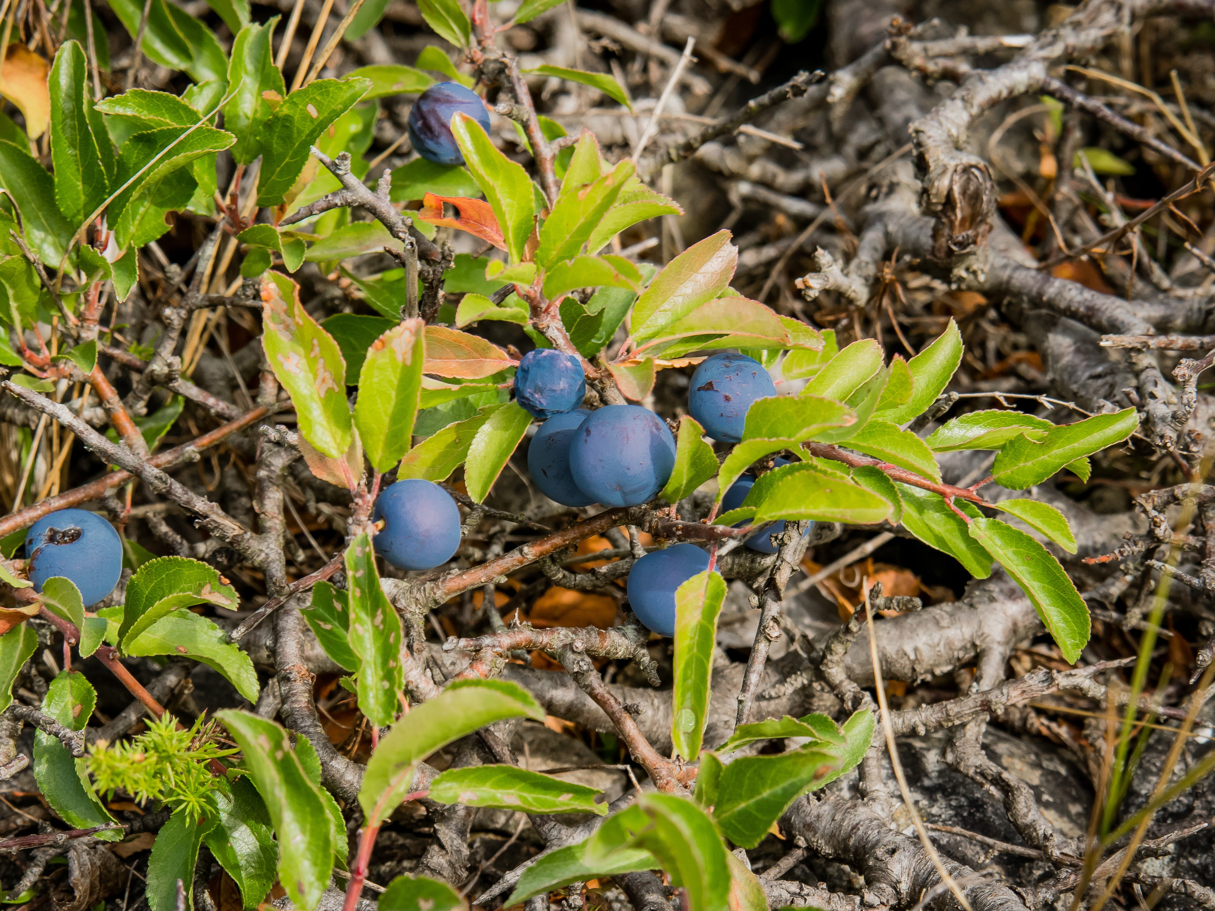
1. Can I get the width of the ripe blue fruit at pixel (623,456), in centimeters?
1.3 centimeters
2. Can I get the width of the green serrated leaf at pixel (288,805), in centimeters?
1.3 centimeters
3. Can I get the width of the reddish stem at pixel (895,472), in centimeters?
0.2 centimeters
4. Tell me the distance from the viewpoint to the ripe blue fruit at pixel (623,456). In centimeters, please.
15.9 centimeters
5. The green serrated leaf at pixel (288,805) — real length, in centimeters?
2.3 centimeters
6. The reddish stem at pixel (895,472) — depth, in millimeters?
170 millimeters
